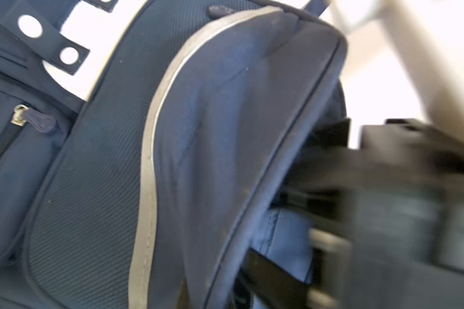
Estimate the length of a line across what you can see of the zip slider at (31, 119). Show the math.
Real size ≈ 3.0 cm
Edge pixels: (13, 112), (54, 128)
Size in pixels = √((54 - 13)² + (128 - 112)²) = 44 px
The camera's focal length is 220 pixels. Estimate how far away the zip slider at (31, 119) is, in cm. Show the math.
Depth = focal length · real size / size in pixels = 220 · 3.0 / 44 = 15.0 cm
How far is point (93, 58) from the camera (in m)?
0.174
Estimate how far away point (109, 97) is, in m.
0.162
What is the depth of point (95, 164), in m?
0.150
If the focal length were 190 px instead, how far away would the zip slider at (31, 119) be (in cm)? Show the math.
Depth = focal length · real size / size in pixels = 190 · 3.0 / 44 = 13.0 cm
